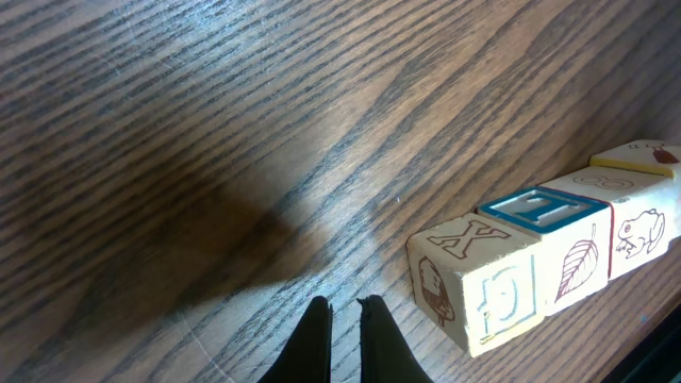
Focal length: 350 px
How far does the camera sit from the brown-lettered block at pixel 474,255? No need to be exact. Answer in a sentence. It's about 0.10 meters away.
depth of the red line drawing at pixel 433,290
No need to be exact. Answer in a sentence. The depth is 0.11 meters.
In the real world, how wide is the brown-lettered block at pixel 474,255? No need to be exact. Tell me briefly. Probably around 0.04 meters.
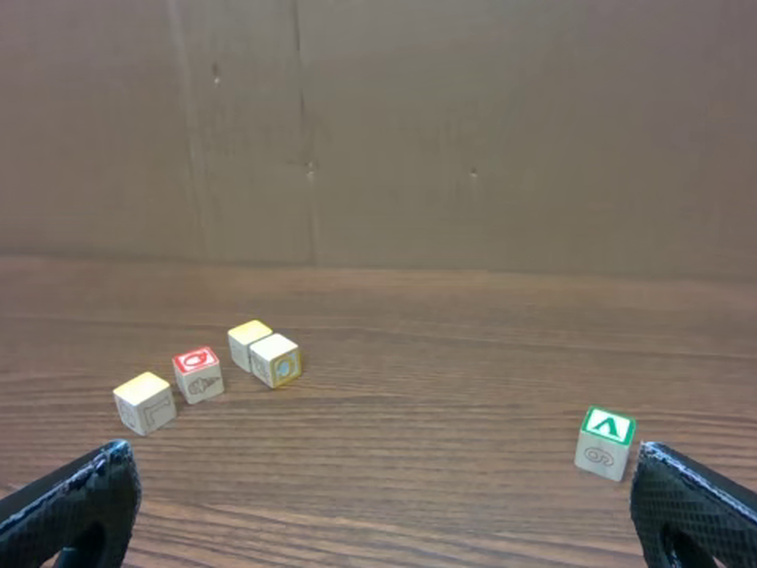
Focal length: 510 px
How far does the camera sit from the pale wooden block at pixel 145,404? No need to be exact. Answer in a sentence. It's about 0.37 meters away.
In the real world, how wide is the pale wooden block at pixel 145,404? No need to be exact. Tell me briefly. Probably around 0.04 meters.
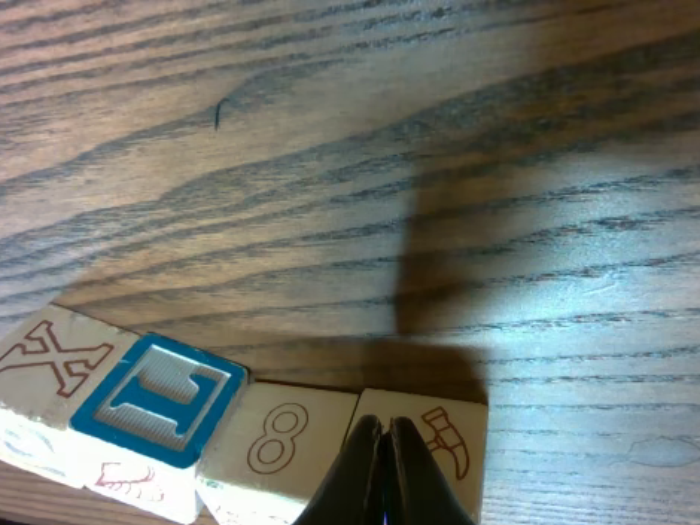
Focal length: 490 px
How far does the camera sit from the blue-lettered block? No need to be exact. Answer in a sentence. It's about 0.11 meters away.
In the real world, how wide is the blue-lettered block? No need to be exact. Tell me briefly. Probably around 0.03 meters.
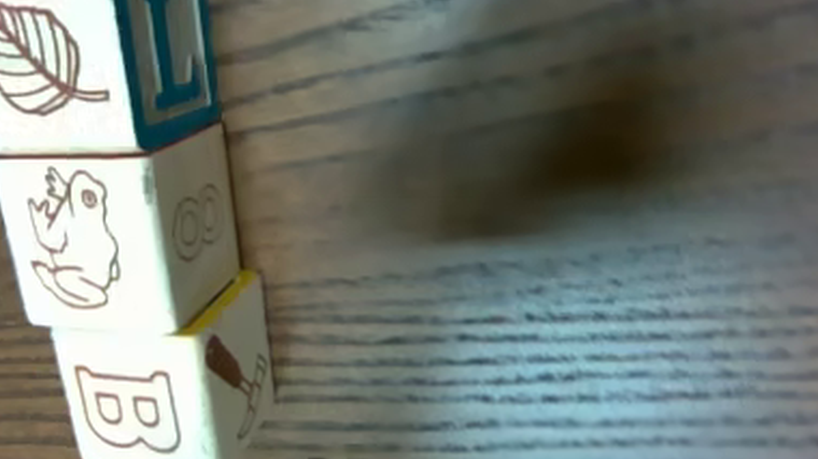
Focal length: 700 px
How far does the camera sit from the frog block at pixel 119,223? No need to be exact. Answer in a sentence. It's about 0.11 meters away.
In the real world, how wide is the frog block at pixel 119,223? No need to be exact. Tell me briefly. Probably around 0.04 meters.
